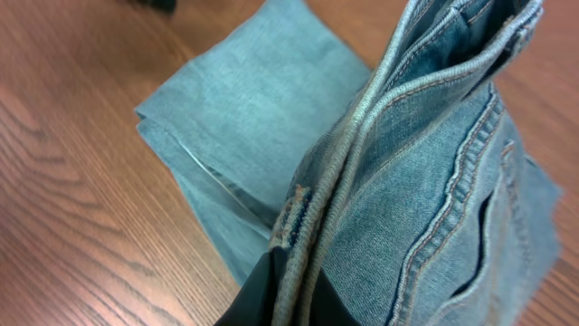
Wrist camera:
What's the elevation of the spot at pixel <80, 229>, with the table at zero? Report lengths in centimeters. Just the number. 0.0
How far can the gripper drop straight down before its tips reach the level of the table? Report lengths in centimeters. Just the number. 16.5
